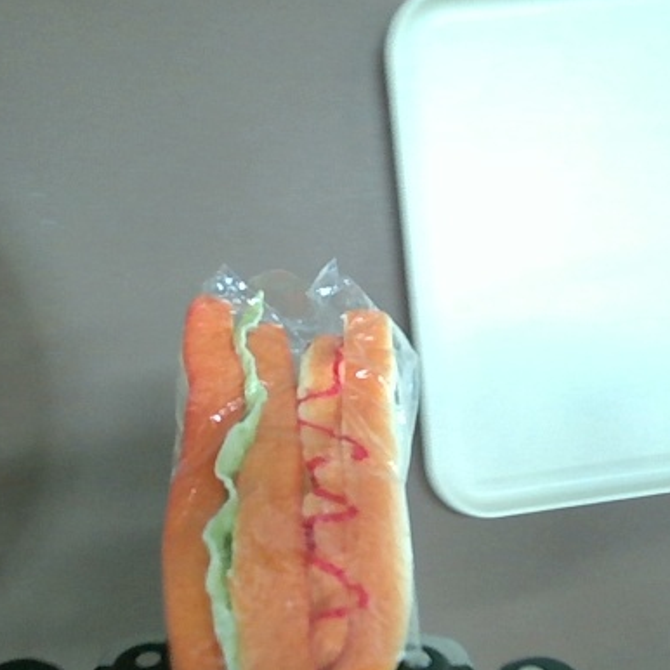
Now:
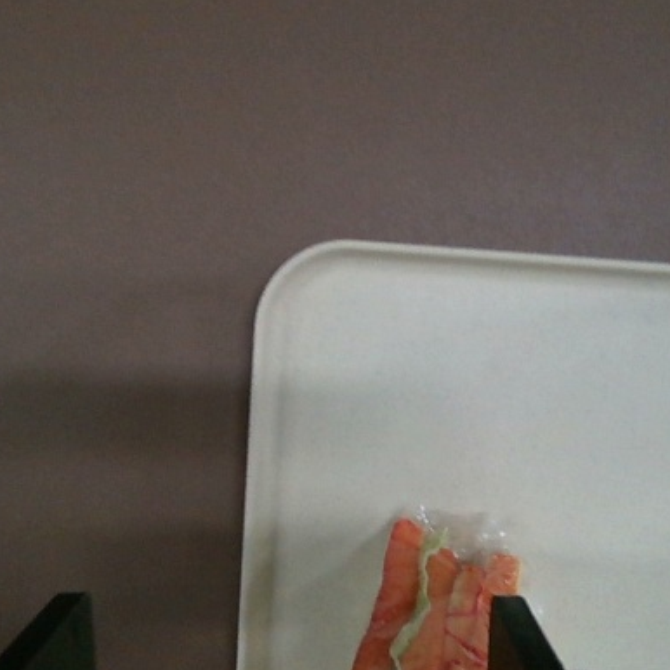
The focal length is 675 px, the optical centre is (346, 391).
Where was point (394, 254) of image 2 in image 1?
out of view
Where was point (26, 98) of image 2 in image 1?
out of view
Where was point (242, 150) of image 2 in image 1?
out of view
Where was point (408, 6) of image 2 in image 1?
out of view
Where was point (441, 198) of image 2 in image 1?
out of view
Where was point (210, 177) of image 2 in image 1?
out of view
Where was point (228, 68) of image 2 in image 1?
out of view
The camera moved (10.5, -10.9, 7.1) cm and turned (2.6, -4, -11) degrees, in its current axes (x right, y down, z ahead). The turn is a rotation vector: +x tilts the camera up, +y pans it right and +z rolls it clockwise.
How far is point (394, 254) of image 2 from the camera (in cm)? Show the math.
Same point in image 1: out of view, so can't triangulate
Depth ≈ 25.8 cm
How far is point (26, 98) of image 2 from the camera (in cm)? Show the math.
Same point in image 1: out of view, so can't triangulate
Depth ≈ 25.7 cm
